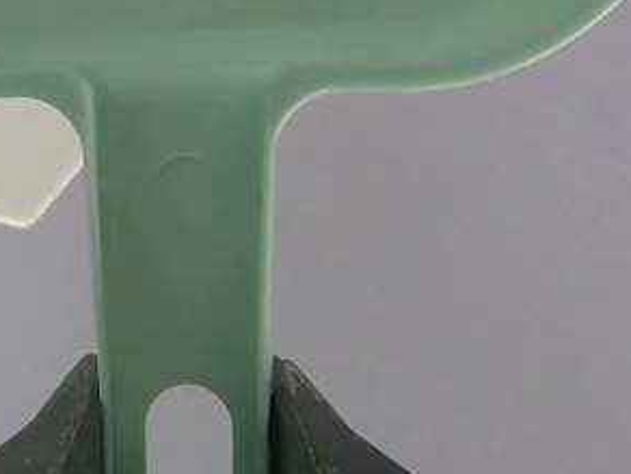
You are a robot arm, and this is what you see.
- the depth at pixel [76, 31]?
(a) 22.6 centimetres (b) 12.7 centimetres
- (b)
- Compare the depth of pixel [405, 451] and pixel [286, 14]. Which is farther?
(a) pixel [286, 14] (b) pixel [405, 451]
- (b)
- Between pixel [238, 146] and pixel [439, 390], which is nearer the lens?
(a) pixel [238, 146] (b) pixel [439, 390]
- (a)
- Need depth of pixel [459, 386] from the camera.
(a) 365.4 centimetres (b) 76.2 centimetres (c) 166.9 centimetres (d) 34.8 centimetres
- (d)
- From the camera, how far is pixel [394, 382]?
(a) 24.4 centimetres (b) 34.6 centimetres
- (b)
